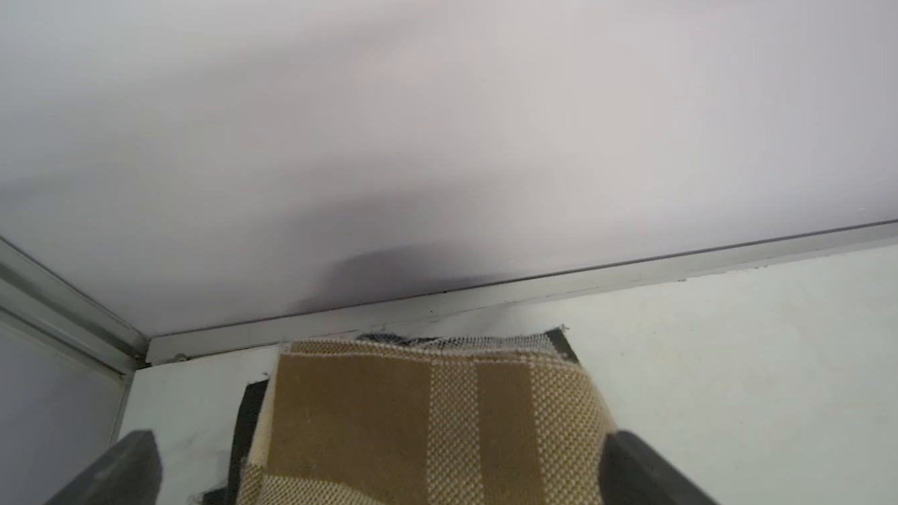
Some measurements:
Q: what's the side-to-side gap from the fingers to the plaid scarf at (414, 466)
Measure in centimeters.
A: 1.1cm right
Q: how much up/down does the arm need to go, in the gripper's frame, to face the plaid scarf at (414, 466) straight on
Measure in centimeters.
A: 9.8cm down
